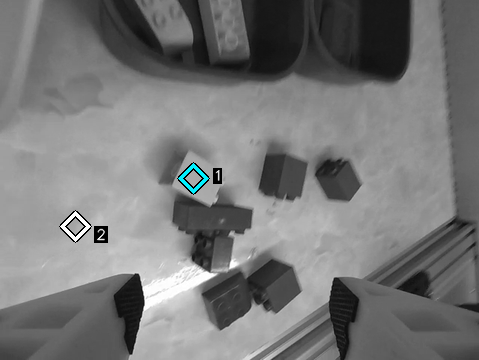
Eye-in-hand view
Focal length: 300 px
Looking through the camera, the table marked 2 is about 218 mm away.
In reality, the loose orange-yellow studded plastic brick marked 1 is 33 mm wide.
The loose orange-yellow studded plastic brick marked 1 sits 233 mm from the camera.
